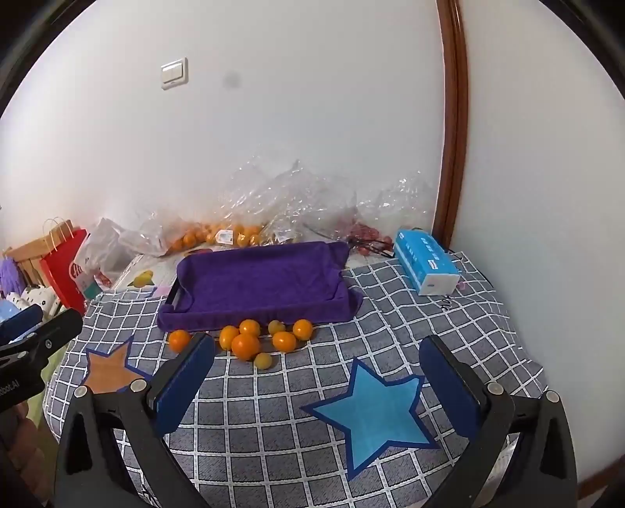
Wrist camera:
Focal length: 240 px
Which is nearer to us in this shot, the point at <255, 197> or the point at <456, 342>?
the point at <456, 342>
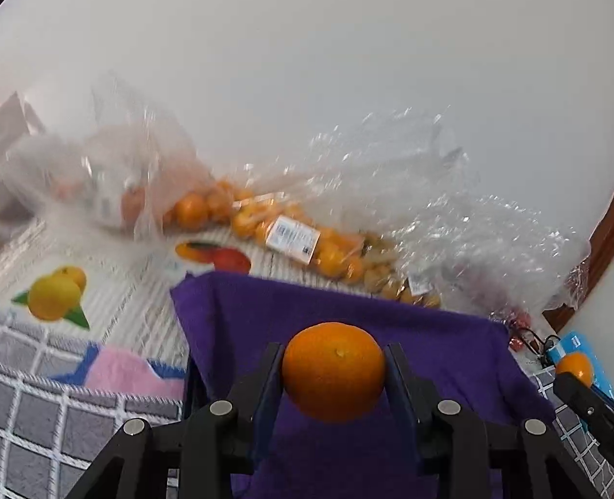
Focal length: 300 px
Which is nearer to us in this shot, the point at <516, 207> or the point at <432, 67>?
the point at <516, 207>
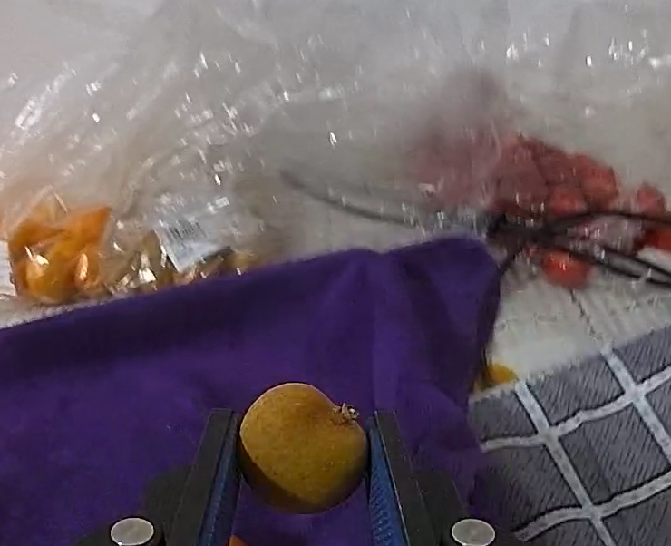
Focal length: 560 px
Which is nearer to us in this shot, the point at <377, 75> or the point at <248, 183>?
the point at <377, 75>
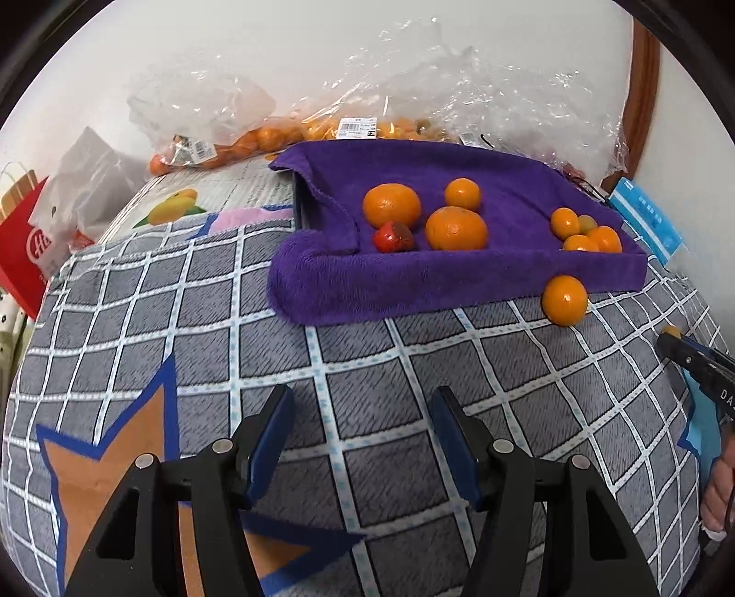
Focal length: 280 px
Which is nearer to us in this shot, the point at <286, 507> or the point at <439, 147>?
the point at <286, 507>
